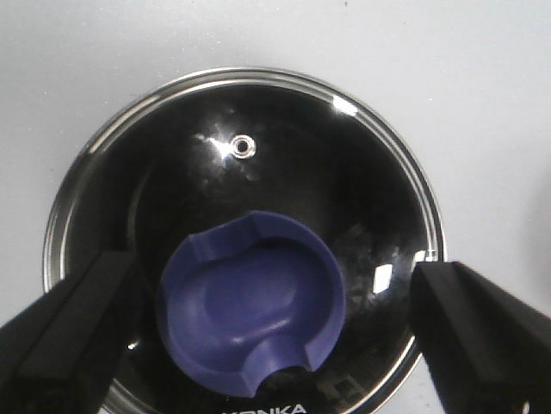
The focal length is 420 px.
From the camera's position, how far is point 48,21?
254 mm

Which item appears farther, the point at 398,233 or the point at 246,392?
the point at 398,233

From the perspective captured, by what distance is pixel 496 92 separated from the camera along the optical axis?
0.914 feet

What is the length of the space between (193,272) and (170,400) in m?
0.09

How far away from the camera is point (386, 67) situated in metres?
0.27

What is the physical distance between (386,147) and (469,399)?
0.12 m

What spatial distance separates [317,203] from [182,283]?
5.58 inches

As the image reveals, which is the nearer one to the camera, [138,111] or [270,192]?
[138,111]

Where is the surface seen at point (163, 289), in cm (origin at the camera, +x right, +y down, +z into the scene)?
(-3.5, 3.2, 13.2)

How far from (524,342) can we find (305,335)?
7.5cm

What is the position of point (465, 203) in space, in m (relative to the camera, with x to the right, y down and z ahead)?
(0.126, 0.010, 0.283)

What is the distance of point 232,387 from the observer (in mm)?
138

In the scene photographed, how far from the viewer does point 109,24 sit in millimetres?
257

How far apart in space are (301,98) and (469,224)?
0.554 ft

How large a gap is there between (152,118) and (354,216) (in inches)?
5.02

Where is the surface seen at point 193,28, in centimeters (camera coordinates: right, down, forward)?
(-5.1, -9.8, 26.0)

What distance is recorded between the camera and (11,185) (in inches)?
10.23

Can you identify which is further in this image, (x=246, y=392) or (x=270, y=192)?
(x=270, y=192)

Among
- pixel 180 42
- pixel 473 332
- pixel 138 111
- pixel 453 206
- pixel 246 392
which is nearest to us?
pixel 473 332

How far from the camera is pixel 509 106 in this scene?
280 mm

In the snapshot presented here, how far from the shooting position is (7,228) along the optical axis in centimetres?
26.1

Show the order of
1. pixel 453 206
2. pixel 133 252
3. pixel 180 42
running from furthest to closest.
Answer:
pixel 453 206 > pixel 180 42 > pixel 133 252

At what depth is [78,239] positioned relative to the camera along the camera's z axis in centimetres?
18.4
